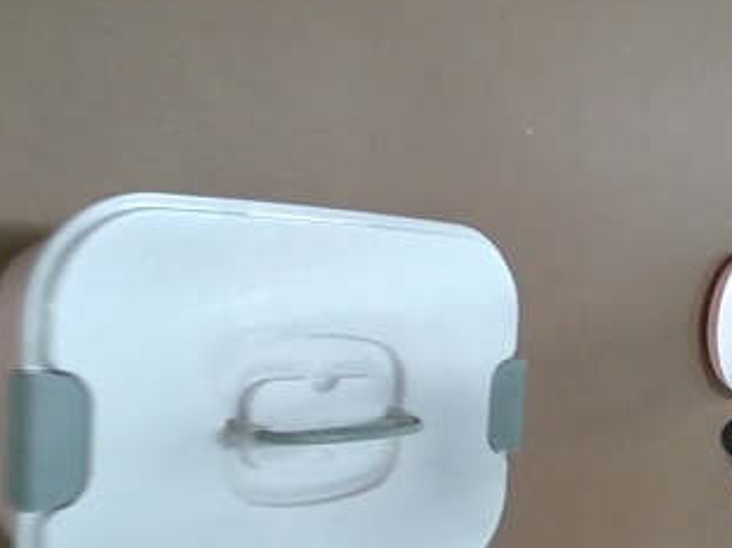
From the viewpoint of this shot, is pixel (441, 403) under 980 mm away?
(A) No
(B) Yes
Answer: (B) Yes
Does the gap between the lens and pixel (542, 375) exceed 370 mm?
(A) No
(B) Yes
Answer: (B) Yes
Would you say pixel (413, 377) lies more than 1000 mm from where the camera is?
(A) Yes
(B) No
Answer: (B) No
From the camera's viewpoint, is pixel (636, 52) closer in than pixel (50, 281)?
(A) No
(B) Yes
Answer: (A) No
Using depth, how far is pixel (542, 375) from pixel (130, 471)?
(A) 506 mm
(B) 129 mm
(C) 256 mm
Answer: (A) 506 mm
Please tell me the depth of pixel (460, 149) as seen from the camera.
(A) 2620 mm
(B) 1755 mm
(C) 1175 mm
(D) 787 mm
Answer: (D) 787 mm
